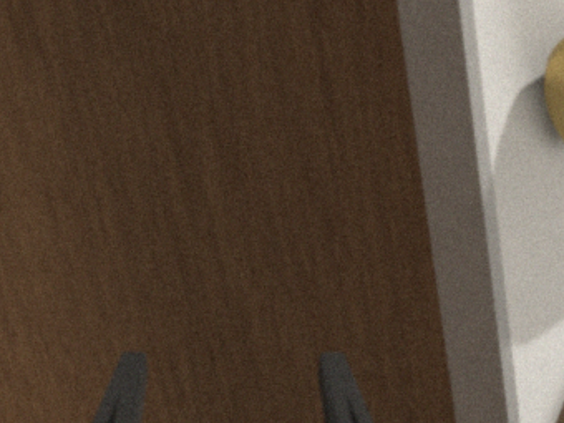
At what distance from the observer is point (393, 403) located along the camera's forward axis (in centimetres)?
132.2

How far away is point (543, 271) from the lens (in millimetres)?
158

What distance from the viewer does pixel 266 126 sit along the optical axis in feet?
3.540

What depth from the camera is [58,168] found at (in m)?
0.976

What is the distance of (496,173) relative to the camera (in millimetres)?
146

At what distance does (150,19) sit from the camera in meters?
0.965
